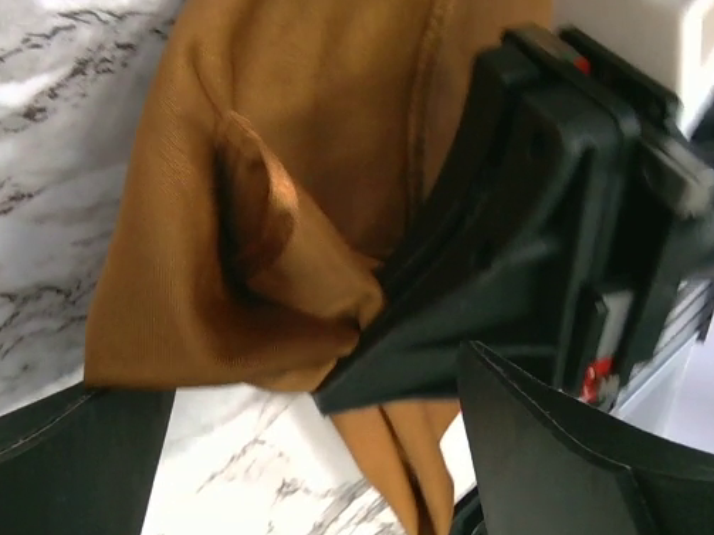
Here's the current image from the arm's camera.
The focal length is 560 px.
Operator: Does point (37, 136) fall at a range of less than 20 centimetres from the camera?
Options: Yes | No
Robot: Yes
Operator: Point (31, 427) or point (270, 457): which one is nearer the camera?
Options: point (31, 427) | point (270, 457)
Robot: point (31, 427)
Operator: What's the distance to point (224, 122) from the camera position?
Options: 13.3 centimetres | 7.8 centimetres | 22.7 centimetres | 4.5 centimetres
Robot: 13.3 centimetres
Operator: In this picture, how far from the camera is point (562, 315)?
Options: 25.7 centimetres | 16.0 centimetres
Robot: 16.0 centimetres
